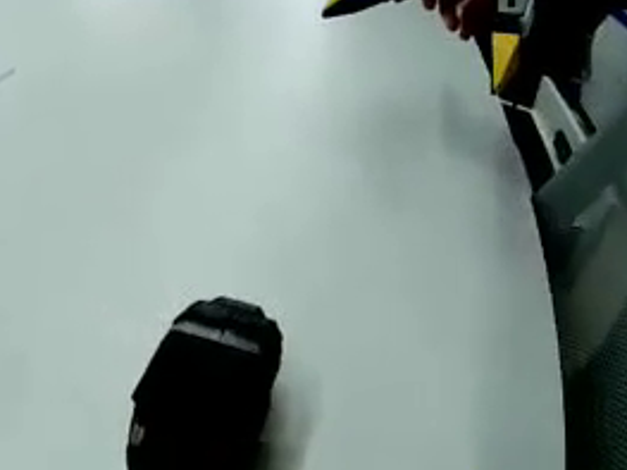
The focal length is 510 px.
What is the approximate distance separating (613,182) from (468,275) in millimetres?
184

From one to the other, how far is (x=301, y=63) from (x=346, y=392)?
0.436 meters

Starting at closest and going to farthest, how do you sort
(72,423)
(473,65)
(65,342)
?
(72,423) < (65,342) < (473,65)

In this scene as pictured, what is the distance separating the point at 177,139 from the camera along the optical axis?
0.424 metres

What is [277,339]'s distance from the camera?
202 millimetres

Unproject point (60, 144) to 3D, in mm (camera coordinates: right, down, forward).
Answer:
(-216, -81, 397)

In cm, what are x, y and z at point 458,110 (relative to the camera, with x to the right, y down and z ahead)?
(17.1, -14.0, 55.7)

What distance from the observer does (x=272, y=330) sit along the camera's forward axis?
0.649 ft

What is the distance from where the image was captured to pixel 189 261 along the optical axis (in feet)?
1.038

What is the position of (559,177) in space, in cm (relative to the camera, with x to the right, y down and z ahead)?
(23.2, -5.3, 43.4)

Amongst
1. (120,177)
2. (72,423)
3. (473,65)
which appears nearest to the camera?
(72,423)

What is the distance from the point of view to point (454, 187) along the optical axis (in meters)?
0.434

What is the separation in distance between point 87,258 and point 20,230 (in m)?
0.062

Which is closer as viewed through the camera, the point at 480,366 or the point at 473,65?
the point at 480,366

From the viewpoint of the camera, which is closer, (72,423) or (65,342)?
(72,423)

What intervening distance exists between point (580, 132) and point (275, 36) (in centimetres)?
45.7

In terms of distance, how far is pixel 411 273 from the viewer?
1.123ft

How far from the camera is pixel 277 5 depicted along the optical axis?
30.51 inches

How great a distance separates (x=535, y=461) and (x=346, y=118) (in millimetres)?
357

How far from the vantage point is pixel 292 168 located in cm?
41.3

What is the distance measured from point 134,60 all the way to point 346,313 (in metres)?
0.414

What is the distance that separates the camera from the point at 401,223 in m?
0.382

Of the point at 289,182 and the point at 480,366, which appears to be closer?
the point at 480,366
